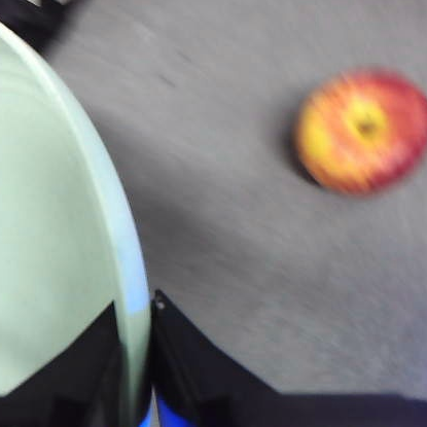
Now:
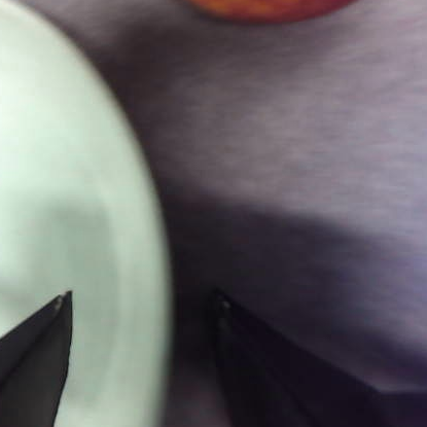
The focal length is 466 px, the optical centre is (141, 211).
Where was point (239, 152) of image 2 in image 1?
[317, 235]
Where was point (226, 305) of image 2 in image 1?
on the gripper
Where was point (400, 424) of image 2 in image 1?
on the gripper
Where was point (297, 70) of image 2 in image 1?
[348, 207]
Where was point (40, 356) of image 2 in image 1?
on the gripper
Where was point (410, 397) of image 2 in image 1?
on the gripper
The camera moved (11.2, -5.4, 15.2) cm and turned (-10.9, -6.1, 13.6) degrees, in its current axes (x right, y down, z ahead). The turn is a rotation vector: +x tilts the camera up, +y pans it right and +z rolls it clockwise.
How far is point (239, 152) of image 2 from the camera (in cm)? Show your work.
Match in image 1: (317, 235)
Lens distortion: small
Corrected for the turn = (317, 235) rotated by (10.9, 6.1, -13.6) degrees = (370, 94)
Disparity in x = 370 - 239 = 131 px
Pixels from centre = 370 - 141 = 229 px
Depth = (focal length * move right - pixels from centre * move ahead) / disparity = (466 * 11.2 - 229 * 15.2) / 131 = (5219.2 - 3480.8) / 131 = 1738.4 / 131 = 13.3 cm
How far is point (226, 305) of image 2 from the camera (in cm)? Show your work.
Match in image 1: it moves with the camera, so can't triangulate
Depth by eye ≈ 11.8 cm
